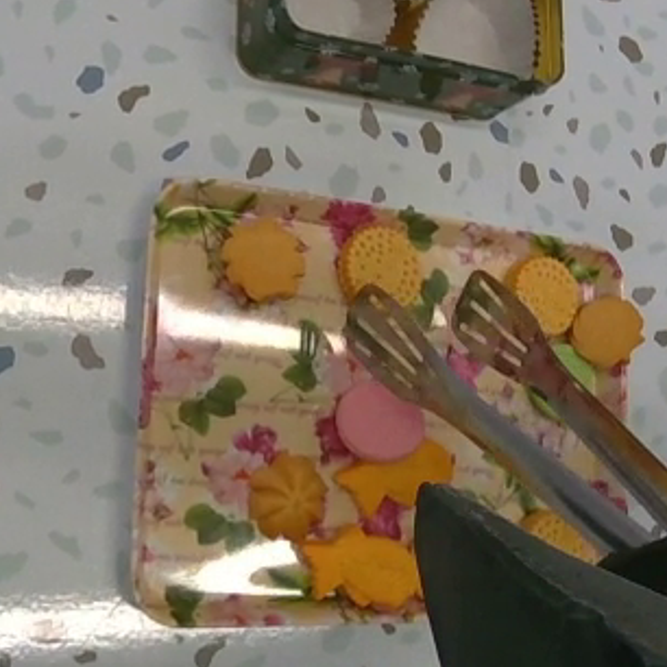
If the image were rotated 90 degrees counterclockwise, would the orange cookie @ (607, 332) be above or below the pink cookie @ (380, 426)?
Answer: above
If a card slides sideways across the lens and the pink cookie @ (380, 426) is still visible after the orange cookie @ (607, 332) is hidden, which side did the card come from, right or left?
Answer: right
